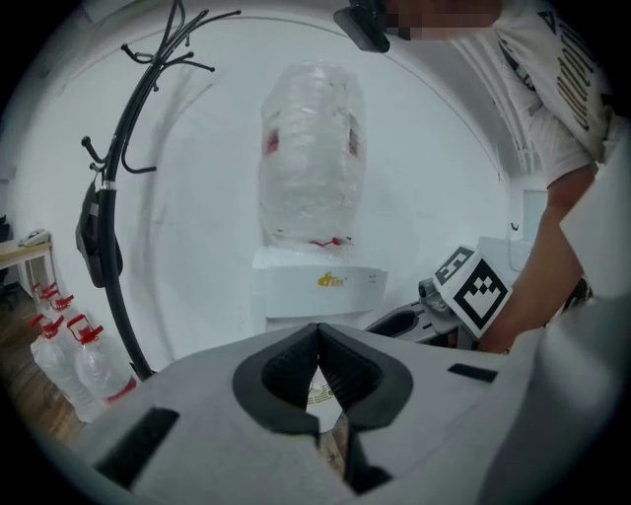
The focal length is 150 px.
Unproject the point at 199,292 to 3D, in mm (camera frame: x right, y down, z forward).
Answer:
(-421, 147, 449)

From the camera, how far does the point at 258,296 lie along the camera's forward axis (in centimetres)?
24.7

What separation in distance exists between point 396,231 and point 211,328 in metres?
0.923

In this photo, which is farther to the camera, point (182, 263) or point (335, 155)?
point (182, 263)

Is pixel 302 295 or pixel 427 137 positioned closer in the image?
pixel 302 295

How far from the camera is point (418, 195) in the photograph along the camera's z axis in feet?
2.298

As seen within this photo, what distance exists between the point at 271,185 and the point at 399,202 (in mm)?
636

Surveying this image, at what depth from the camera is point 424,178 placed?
0.704 metres

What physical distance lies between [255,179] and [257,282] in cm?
37.8

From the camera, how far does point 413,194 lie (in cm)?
68.7

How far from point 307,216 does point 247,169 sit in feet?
1.095

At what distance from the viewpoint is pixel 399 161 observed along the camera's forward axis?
636 millimetres

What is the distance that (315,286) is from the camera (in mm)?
270

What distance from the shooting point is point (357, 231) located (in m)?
0.609

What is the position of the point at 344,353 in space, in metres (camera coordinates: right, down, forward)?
(0.015, 0.054, 0.069)

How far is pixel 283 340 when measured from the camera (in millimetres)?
75
